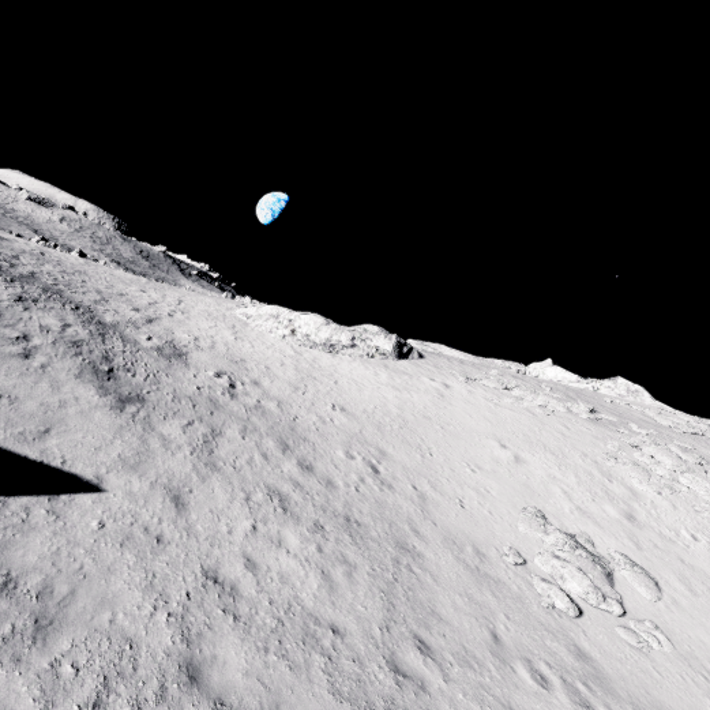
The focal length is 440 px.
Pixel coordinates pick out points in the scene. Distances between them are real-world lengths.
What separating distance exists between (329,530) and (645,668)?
8.58 meters

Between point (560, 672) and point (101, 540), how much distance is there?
10.6 meters

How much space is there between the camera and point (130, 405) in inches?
566

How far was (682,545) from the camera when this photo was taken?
60.1 ft

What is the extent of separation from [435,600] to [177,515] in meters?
6.72

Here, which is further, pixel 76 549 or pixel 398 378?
pixel 398 378

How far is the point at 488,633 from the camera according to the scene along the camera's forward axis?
1113cm

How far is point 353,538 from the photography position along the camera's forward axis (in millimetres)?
12684

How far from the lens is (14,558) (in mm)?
7513

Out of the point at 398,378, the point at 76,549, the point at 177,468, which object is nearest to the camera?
the point at 76,549

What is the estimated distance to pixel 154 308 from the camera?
29.7m

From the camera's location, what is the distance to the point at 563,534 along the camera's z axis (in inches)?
640

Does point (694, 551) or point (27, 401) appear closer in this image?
point (27, 401)

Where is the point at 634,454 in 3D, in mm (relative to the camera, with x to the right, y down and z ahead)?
(14935, 5269, 24828)

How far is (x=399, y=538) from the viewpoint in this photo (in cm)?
1352

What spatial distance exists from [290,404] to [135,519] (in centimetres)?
1109

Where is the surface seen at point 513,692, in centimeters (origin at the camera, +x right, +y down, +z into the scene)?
(319, 689, 967)

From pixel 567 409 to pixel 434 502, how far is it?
56.8 ft

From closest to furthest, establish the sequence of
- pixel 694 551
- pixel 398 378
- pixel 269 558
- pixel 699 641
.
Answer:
pixel 269 558
pixel 699 641
pixel 694 551
pixel 398 378

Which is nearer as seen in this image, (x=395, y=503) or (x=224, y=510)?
(x=224, y=510)

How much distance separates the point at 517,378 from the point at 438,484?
22205 millimetres

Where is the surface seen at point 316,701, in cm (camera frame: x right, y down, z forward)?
(-67, 574, 768)

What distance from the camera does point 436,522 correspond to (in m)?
15.1
